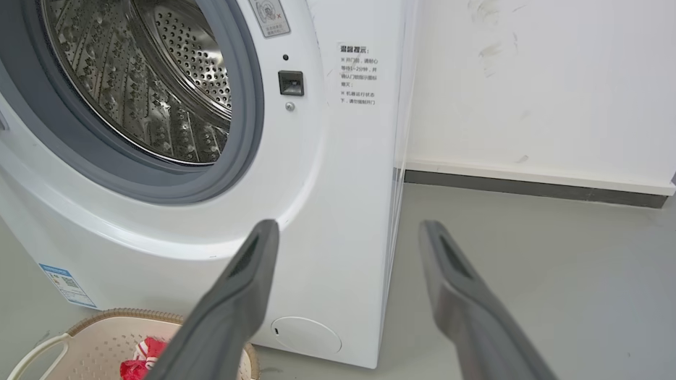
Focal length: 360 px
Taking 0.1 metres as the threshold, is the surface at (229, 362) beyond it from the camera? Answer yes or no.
no

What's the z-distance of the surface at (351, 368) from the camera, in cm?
60.0

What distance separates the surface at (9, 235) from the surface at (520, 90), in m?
1.326

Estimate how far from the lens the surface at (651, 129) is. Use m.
0.801

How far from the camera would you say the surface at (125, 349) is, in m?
0.558

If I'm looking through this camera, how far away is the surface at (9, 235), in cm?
90.6

